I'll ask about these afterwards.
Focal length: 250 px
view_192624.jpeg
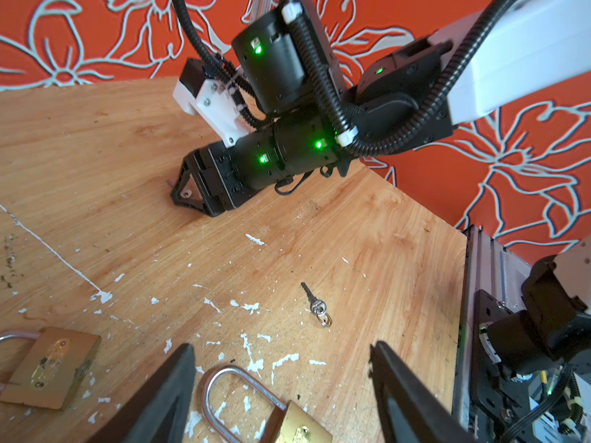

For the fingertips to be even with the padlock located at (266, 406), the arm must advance 6.7 centimetres.
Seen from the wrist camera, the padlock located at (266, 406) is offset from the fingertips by 1.2 centimetres left.
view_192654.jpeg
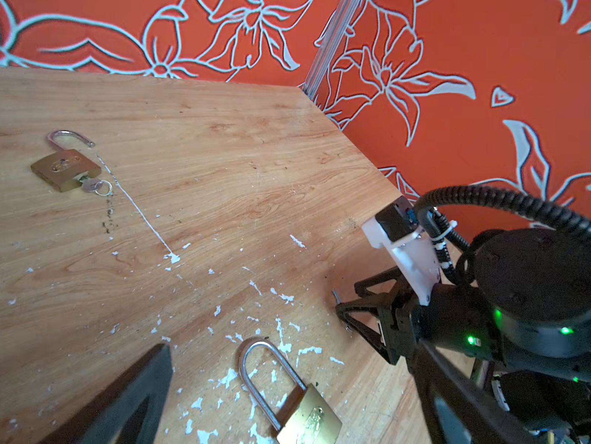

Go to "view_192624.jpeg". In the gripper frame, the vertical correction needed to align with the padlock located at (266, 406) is 16.0 centimetres down.
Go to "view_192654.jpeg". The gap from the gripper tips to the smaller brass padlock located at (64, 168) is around 33.1 centimetres.
